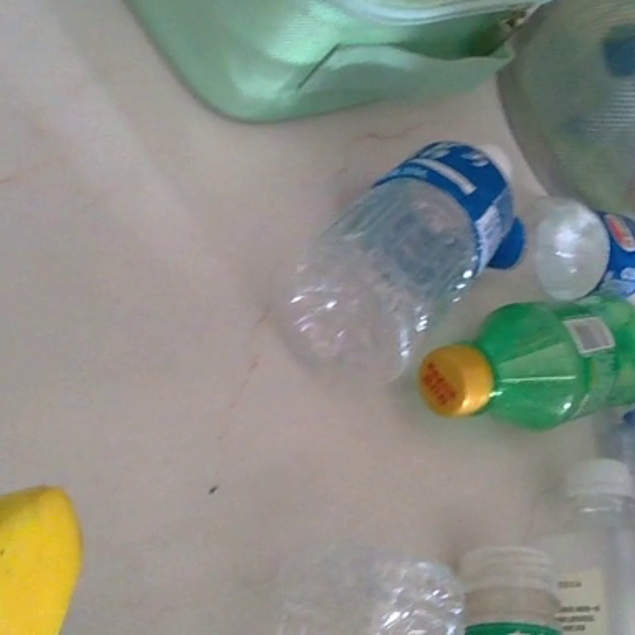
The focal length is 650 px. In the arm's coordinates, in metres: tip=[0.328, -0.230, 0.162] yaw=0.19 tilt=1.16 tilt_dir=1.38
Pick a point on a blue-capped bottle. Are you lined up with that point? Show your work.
Blue-capped bottle: pixel (627, 50)
Spot straight below the gripper: (85, 608)
Error right in the image ≈ 0.211 m
Error up in the image ≈ 0.306 m
Image right, in the arm's axes = (cos(yaw), sin(yaw)) = (cos(0.19), sin(0.19)) = (0.982, 0.189)
Image up, in the arm's axes = (-sin(yaw), cos(yaw)) = (-0.189, 0.982)
Move = error right × image right + error up × image up = 0.211 × (0.982, 0.189) + 0.306 × (-0.189, 0.982) = (0.149, 0.340) m
New position = tip + move = (0.328, -0.230) + (0.149, 0.340) = (0.477, 0.110) m
Length of the move = √(0.149² + 0.340²) = 0.371 m
Lined up (within 0.02 m)? 0.371 ≥ 0.02, so no
